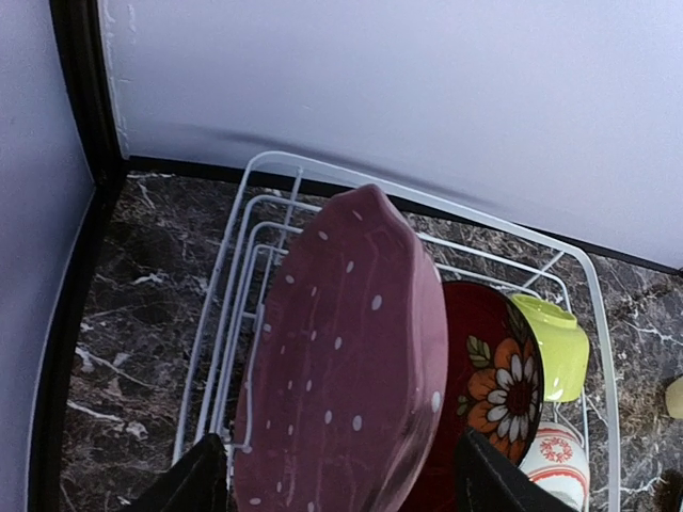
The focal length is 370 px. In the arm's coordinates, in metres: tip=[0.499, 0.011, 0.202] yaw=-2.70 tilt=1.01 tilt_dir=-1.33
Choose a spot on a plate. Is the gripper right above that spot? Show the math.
Plate: at (494, 388)
Going straight down, the gripper lands at: (265, 456)
Offset right in the picture ≈ 0.112 m
Offset up in the picture ≈ 0.031 m
Picture right, in the arm's axes = (cos(yaw), sin(yaw)) = (cos(-2.70), sin(-2.70)) = (-0.904, -0.427)
Picture up, in the arm's axes = (-sin(yaw), cos(yaw)) = (0.427, -0.904)
Move = offset right * picture right + offset up * picture up = 0.112 * (-0.904, -0.427) + 0.031 * (0.427, -0.904) = (-0.088, -0.076) m
New position = tip + move = (0.499, 0.011) + (-0.088, -0.076) = (0.411, -0.065) m
Length of the move = sqrt((-0.088)^2 + (-0.076)^2) = 0.116 m
Lined up (within 0.02 m)? 0.116 >= 0.02, so no
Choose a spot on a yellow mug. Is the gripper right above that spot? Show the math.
Yellow mug: at (562, 340)
Going straight down, the gripper lands at: (265, 456)
Offset right in the picture ≈ 0.184 m
Offset up in the picture ≈ 0.062 m
Picture right, in the arm's axes = (cos(yaw), sin(yaw)) = (cos(-2.70), sin(-2.70)) = (-0.904, -0.427)
Picture up, in the arm's axes = (-sin(yaw), cos(yaw)) = (0.427, -0.904)
Move = offset right * picture right + offset up * picture up = 0.184 * (-0.904, -0.427) + 0.062 * (0.427, -0.904) = (-0.140, -0.135) m
New position = tip + move = (0.499, 0.011) + (-0.140, -0.135) = (0.359, -0.124) m
Length of the move = sqrt((-0.140)^2 + (-0.135)^2) = 0.194 m
Lined up (within 0.02 m)? 0.194 >= 0.02, so no
